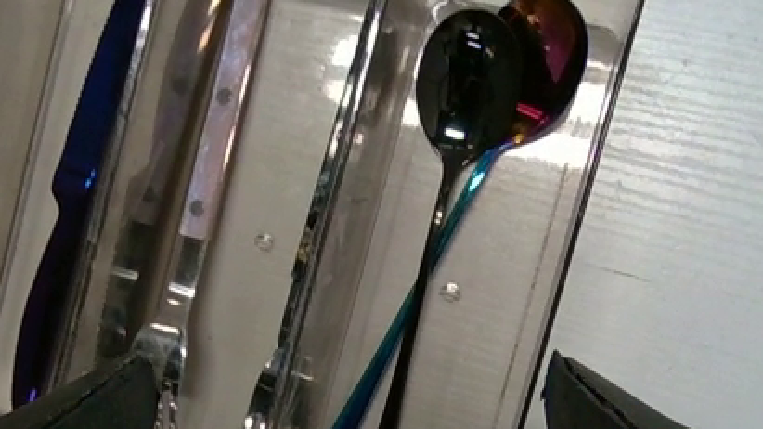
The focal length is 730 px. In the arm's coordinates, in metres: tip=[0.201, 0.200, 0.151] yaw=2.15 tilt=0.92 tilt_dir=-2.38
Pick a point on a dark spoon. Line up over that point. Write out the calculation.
Dark spoon: at (472, 64)
Where the gripper would land: (445, 341)
Offset right in the picture ≈ 0.013 m
Offset up in the picture ≈ 0.098 m
Picture right, in the arm's axes = (cos(yaw), sin(yaw)) = (cos(2.15), sin(2.15)) = (-0.547, 0.837)
Picture up, in the arm's axes = (-sin(yaw), cos(yaw)) = (-0.837, -0.547)
Move = offset right × picture right + offset up × picture up = 0.013 × (-0.547, 0.837) + 0.098 × (-0.837, -0.547) = (-0.089, -0.043) m
New position = tip + move = (0.201, 0.200) + (-0.089, -0.043) = (0.112, 0.157) m
Distance to move = √((-0.089)² + (-0.043)²) = 0.099 m
Lined up to begin with (within 0.02 m)? 0.099 ≥ 0.02, so no
